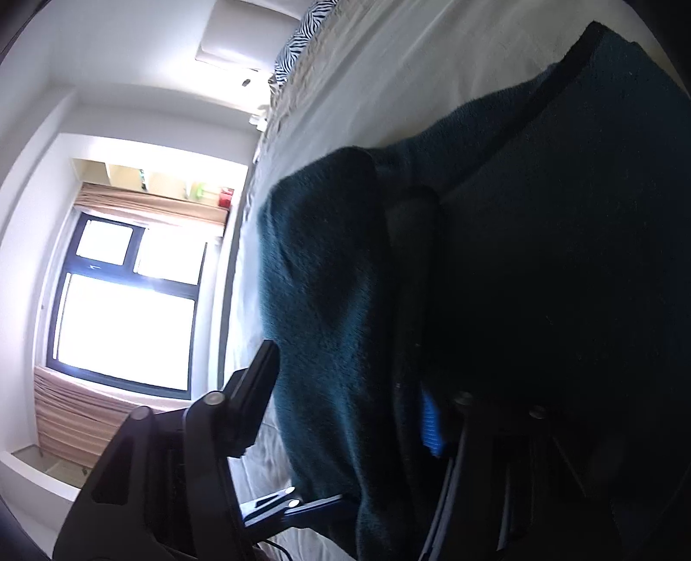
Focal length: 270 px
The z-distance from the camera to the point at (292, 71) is 935 mm.
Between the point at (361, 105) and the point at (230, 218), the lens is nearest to the point at (361, 105).
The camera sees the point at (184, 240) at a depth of 2391 mm.
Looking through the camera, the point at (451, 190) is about 130 mm away.
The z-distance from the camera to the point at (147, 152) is 1547 mm.
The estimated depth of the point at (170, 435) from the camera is 62 mm.
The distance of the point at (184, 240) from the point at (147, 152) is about 1043 mm.
